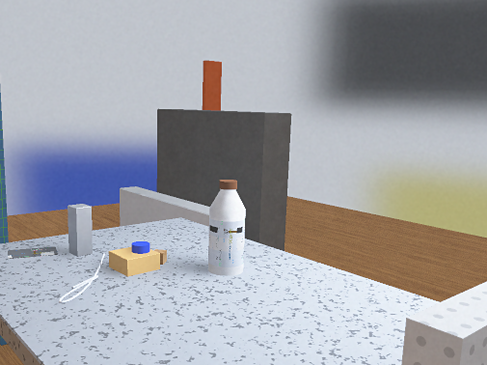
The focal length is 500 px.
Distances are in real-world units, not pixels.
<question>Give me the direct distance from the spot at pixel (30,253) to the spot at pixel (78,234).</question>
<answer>~10.2 cm</answer>
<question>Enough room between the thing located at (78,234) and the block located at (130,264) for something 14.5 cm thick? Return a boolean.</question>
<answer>false</answer>
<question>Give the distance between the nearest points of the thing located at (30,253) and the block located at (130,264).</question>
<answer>~12.6 cm</answer>
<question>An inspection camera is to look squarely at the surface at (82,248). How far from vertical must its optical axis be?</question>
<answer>~90°</answer>
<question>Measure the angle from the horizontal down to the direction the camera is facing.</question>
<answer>~9°</answer>
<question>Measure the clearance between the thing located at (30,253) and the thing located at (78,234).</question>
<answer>~2.0 cm</answer>
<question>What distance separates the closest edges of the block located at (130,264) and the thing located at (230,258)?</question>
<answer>~8.2 cm</answer>
